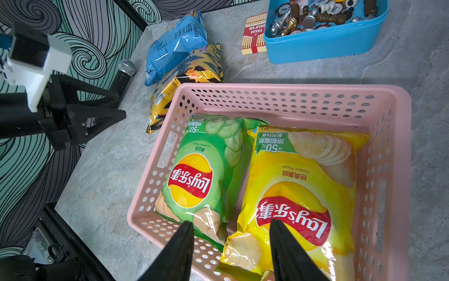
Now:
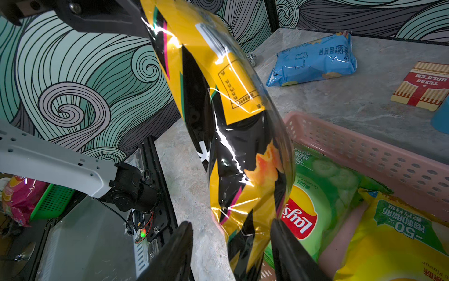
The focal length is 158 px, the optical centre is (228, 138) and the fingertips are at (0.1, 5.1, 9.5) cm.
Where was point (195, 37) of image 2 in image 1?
out of view
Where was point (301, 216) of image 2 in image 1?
[201, 177]
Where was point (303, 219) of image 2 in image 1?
[203, 179]
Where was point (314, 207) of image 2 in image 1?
[210, 164]
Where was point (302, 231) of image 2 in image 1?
[204, 190]
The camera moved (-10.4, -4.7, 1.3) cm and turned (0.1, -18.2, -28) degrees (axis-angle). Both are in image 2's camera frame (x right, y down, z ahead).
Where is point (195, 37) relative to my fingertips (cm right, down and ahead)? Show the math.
In image 1: out of view, so can't triangulate
Depth by eye ≈ 9.8 cm
Right of the camera ≈ -2.0 cm
Down from the camera ≈ -5.9 cm
Offset = (right, down, depth) − fingertips = (-2.0, -5.9, 9.8) − (0.1, 5.1, 9.5) = (-2.1, -11.0, 0.3) cm
Between the fingers? no
